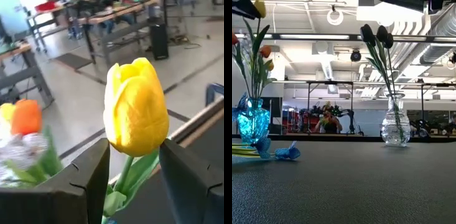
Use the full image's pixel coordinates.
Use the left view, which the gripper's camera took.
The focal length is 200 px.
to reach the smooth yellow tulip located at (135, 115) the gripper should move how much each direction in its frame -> left by 2mm, then up by 23mm, then back by 10mm
